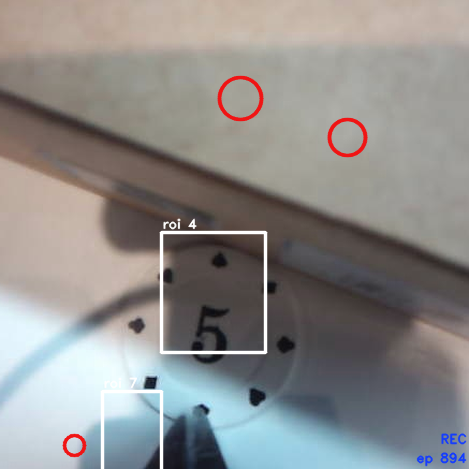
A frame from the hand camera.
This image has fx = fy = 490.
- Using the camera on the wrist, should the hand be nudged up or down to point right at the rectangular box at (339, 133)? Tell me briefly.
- Up in the wrist-cam view.
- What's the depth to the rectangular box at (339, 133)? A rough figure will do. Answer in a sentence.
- It's 42 mm away.
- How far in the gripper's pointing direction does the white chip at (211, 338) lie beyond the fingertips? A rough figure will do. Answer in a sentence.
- It's 15 mm.
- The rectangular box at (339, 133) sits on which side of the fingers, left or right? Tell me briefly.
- Right, I think.
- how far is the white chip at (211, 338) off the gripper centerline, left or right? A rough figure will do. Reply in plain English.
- Roughly 3 mm to the right for the white chip at (211, 338).
